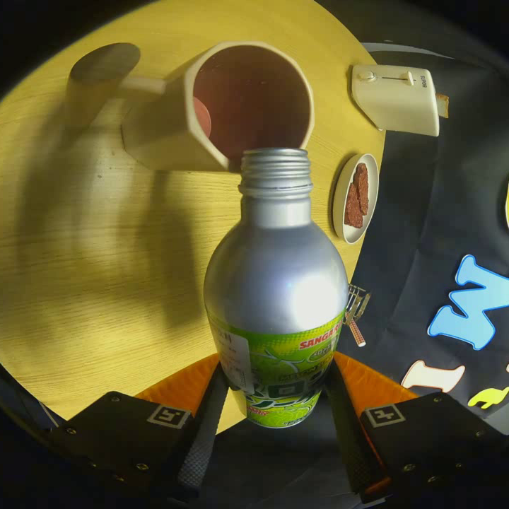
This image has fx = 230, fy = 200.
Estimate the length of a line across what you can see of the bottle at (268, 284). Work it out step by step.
Physical size ≈ 5.8 cm
Edges: (207, 269), (345, 303)
Size in pixels = sqrt((345 - 207)^2 + (303 - 269)^2) = 142 px
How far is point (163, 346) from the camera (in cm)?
24.5
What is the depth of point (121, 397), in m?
0.067
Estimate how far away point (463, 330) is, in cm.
56.4
